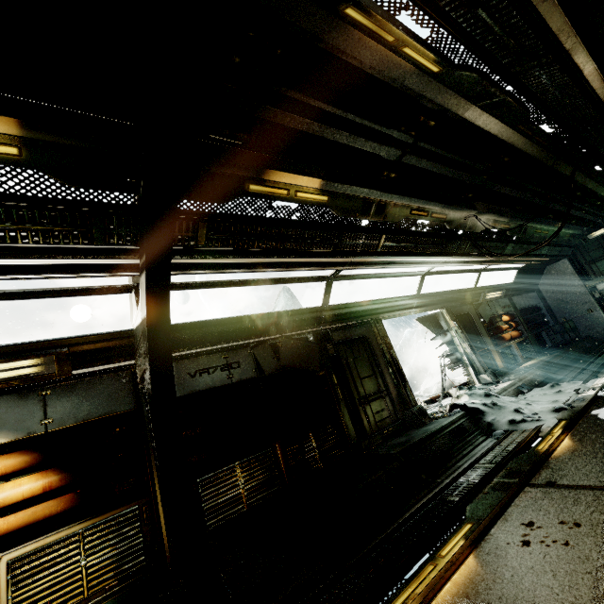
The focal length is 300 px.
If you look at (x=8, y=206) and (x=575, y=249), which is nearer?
(x=8, y=206)

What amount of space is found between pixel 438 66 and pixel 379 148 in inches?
57.1

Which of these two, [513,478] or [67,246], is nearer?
[67,246]

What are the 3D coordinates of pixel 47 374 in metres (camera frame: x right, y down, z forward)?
(-3.35, 0.95, 3.98)

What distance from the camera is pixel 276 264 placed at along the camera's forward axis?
16.7ft

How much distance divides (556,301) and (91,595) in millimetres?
18987

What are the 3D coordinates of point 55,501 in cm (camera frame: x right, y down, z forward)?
(-308, 249, 377)

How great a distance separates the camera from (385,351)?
759 cm

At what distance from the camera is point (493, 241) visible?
8836 mm

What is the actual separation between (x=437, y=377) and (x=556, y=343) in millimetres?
8176

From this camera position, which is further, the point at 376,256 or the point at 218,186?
the point at 376,256

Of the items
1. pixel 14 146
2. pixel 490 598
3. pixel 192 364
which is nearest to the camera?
pixel 490 598

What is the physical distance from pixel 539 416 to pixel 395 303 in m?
3.89

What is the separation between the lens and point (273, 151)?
3.47m

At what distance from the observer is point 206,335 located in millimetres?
5277

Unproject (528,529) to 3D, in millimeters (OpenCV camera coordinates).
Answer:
(2274, 2283, 3025)

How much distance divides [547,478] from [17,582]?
21.0 ft

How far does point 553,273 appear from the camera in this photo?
14.8 meters

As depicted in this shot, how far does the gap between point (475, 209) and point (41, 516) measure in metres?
9.51

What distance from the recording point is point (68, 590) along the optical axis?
11.4 feet

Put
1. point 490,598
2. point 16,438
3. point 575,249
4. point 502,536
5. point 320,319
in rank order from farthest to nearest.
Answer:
point 575,249 > point 320,319 > point 16,438 > point 502,536 > point 490,598

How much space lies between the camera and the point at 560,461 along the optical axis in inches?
164

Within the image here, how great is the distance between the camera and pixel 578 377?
8.41 metres
